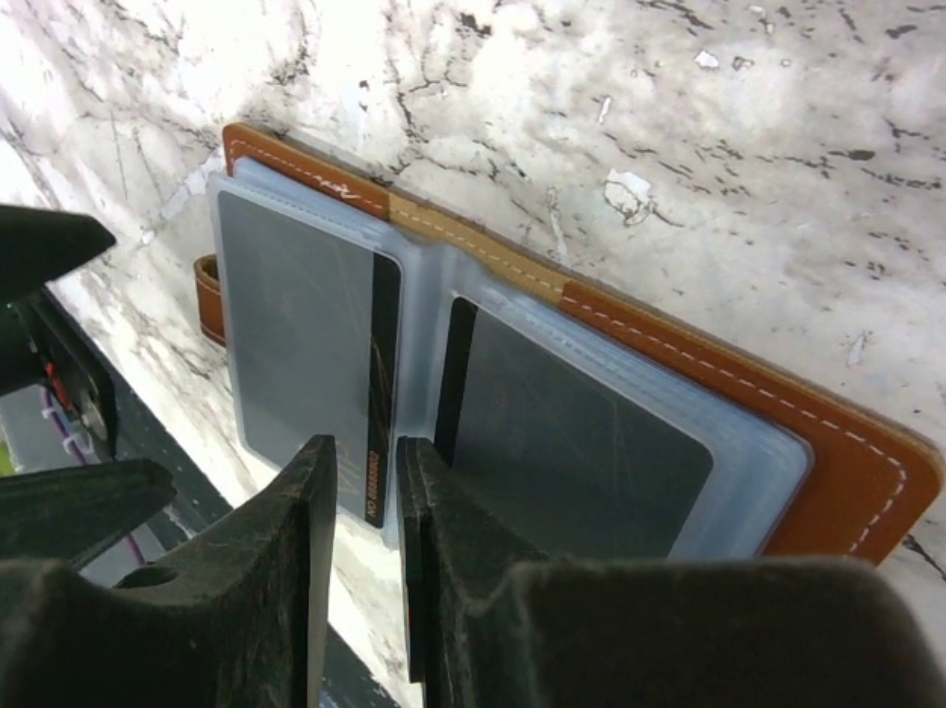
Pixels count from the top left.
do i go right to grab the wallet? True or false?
True.
